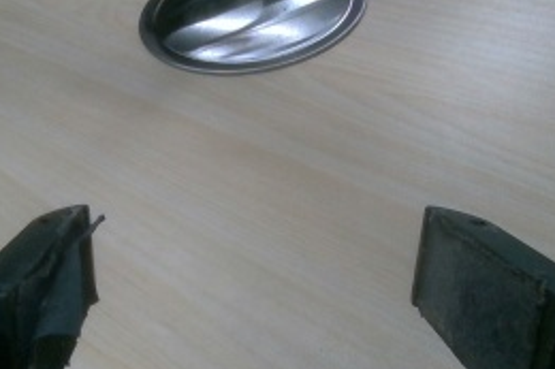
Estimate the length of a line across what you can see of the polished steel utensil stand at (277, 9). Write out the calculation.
Physical size ≈ 14.3 cm
Edge pixels: (144, 9), (363, 9)
Apparent size = 363 − 144 = 219 px
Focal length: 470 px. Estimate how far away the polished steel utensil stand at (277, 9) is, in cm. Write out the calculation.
Distance = focal length × physical size ÷ apparent size = 470 × 14.3 ÷ 219 = 30.7 cm
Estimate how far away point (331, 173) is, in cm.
20.9
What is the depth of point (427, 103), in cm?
22.4
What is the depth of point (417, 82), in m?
0.23
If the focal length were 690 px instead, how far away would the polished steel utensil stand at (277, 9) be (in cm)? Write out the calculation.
Distance = focal length × physical size ÷ apparent size = 690 × 14.3 ÷ 219 = 45.1 cm
